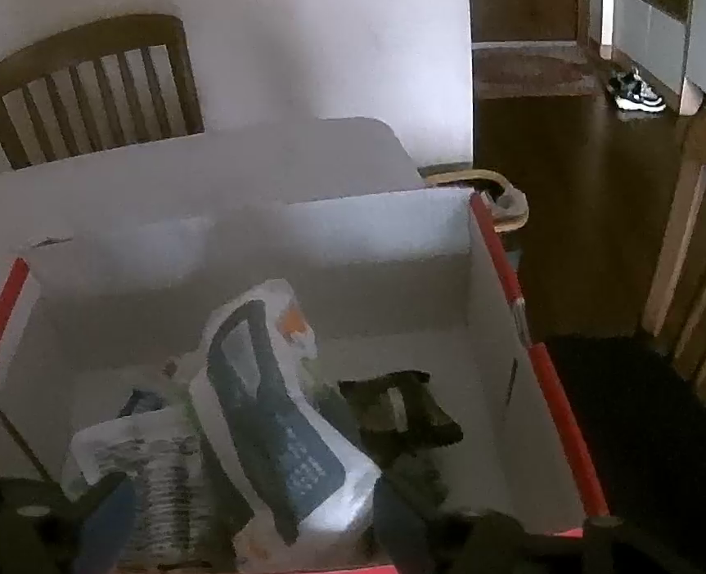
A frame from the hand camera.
1. Roughly how far is pixel (144, 479) from pixel (517, 472) in the actual scene (cm)?
Looks like 18.1 centimeters.
2. distance from pixel (590, 364) to pixel (200, 47) (cm)?
It comes to 97.0 centimeters.
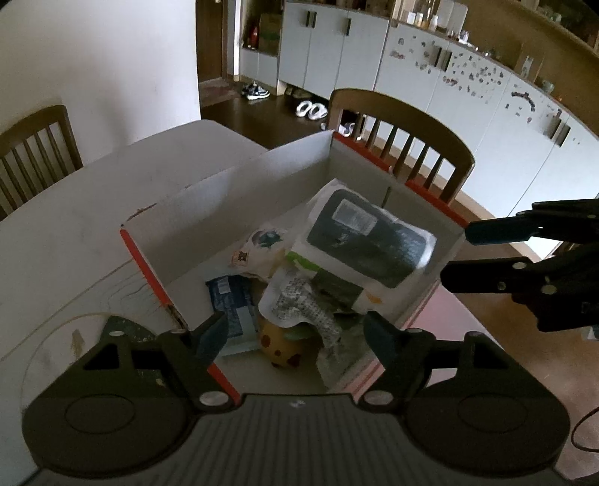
3. Roughly how far is pixel (286, 65) from pixel (443, 43) in the actual scene (cm)?
Looks like 135.9 centimeters.
4. distance from pixel (419, 132) to pixel (278, 372) (cm)?
It comes to 68.3 centimeters.
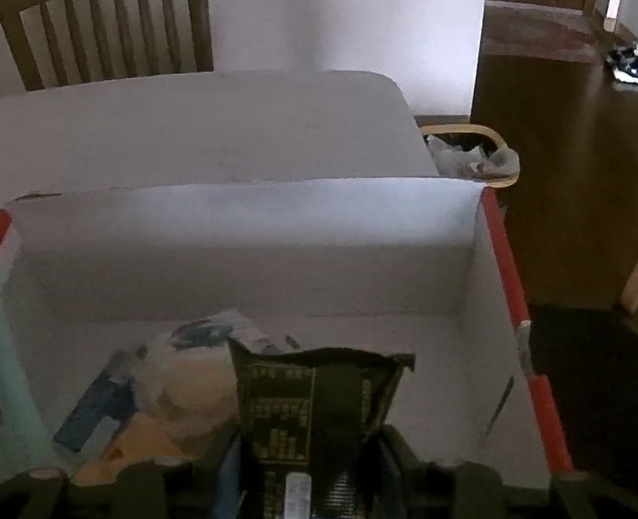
5. Roughly how far is pixel (415, 383) from pixel (45, 37) in the actual scene (cm)?
Looks like 113.5 centimeters.
6. distance from pixel (193, 345) to pixel (176, 418) (cm)?
It comes to 3.9 centimeters.
